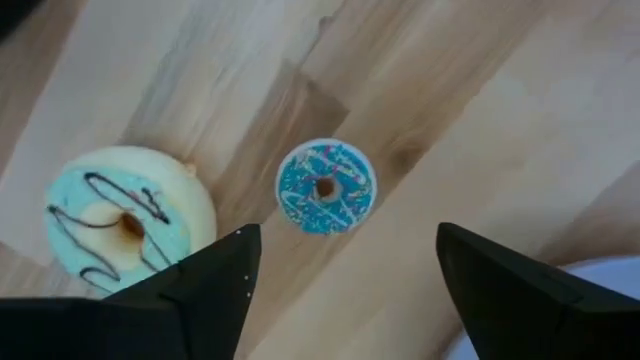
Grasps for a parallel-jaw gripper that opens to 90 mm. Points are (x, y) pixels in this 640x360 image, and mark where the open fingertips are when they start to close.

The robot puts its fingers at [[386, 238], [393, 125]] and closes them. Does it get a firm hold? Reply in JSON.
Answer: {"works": false, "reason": "slips"}

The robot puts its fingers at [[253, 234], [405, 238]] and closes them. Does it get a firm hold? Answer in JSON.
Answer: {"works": false, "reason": "slips"}

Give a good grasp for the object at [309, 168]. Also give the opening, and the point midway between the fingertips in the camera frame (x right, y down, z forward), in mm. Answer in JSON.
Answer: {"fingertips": [[258, 176], [395, 189]], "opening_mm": 70, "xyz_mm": [2, 0, 164]}

